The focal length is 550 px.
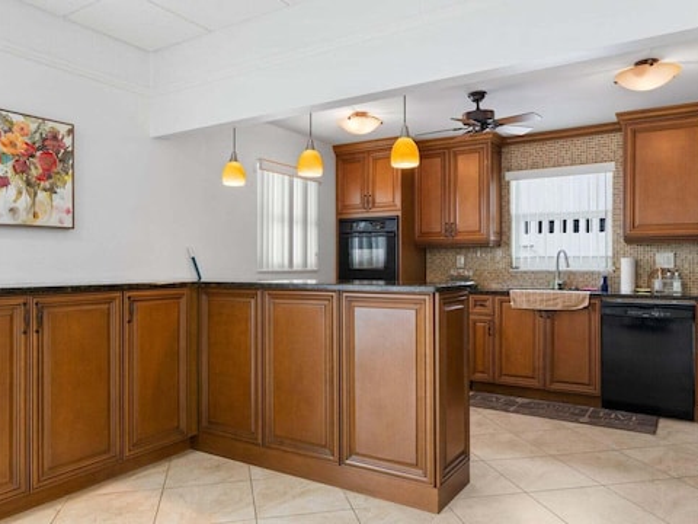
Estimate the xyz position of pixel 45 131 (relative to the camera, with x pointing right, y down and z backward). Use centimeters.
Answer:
(-174, -75, -310)

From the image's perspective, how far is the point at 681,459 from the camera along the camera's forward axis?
3.48 meters

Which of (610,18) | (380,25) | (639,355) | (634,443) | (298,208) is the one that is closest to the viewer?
(610,18)

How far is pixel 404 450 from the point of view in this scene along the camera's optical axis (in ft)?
9.09

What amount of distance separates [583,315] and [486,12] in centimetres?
303

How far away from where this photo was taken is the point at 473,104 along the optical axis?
14.9ft

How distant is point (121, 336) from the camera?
311 centimetres

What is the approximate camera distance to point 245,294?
337 cm

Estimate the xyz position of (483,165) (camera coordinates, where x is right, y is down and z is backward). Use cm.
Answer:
(135, -97, -556)

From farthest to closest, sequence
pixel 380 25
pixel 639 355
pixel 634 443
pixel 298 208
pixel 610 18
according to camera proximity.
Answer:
pixel 298 208 → pixel 639 355 → pixel 634 443 → pixel 380 25 → pixel 610 18

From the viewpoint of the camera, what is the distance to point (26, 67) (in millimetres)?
3035

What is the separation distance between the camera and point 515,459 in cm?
346

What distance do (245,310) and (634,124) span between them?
3683mm

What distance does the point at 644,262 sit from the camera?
508 centimetres

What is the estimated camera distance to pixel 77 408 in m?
2.89

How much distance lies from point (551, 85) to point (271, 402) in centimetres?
296

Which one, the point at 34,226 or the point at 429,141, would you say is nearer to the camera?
the point at 34,226

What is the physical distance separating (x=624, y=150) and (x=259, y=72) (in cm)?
331

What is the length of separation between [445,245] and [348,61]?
331 cm

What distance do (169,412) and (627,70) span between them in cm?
360

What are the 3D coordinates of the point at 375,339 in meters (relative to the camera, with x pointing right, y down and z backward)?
(0.14, 0.41, -2.88)

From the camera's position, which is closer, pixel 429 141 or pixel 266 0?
pixel 266 0

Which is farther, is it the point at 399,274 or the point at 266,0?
the point at 399,274
